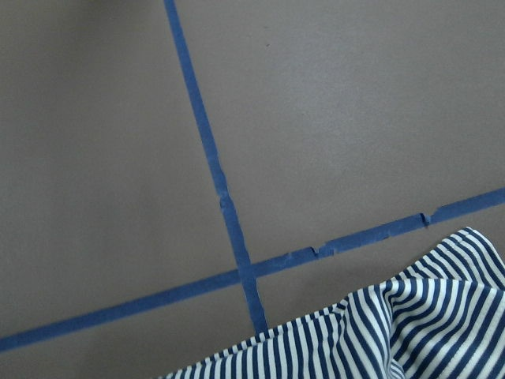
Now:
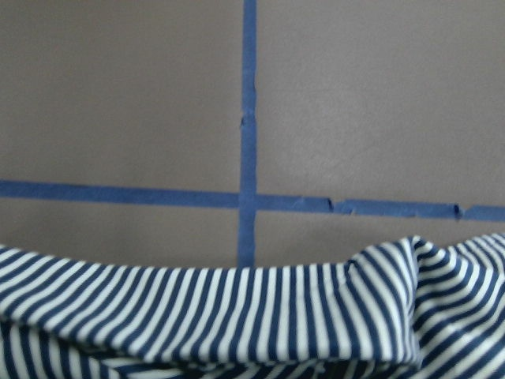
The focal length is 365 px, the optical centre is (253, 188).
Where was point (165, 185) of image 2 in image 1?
[178, 283]
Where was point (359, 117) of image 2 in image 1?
[317, 161]
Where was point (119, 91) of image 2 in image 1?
[117, 214]
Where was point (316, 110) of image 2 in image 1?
[279, 170]
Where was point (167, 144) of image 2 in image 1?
[169, 247]
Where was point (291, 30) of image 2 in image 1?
[237, 102]
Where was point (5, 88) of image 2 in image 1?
[31, 245]
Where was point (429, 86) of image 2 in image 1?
[371, 107]
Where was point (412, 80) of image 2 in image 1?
[354, 107]
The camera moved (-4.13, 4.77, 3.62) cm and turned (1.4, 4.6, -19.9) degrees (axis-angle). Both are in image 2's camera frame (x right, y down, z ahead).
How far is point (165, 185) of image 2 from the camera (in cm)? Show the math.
In image 1: (178, 283)
Lens distortion: small
Without the rotation = (178, 283) rotated by (-1.4, -4.6, 19.9) degrees = (116, 257)
Shift in y = 257 − 185 = 72 px
Pixels from centre = 257 − 188 = 69 px
Depth = (focal length × move down − pixels from centre × move ahead) ÷ shift = (365 × 4.77 − 69 × 3.62) ÷ 72 = (1741.05 − 249.78) ÷ 72 = 1491.27 ÷ 72 = 20.7 cm
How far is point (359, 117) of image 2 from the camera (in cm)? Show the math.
In image 1: (317, 161)
Lens distortion: small
Without the rotation = (317, 161) rotated by (-1.4, -4.6, 19.9) degrees = (291, 188)
Shift in y = 188 − 117 = 71 px
Pixels from centre = 188 − 188 = 0 px
Depth = (focal length × move down − pixels from centre × move ahead) ÷ shift = (365 × 4.77 − 0 × 3.62) ÷ 71 = (1741.05 − 0) ÷ 71 = 1741.05 ÷ 71 = 24.5 cm
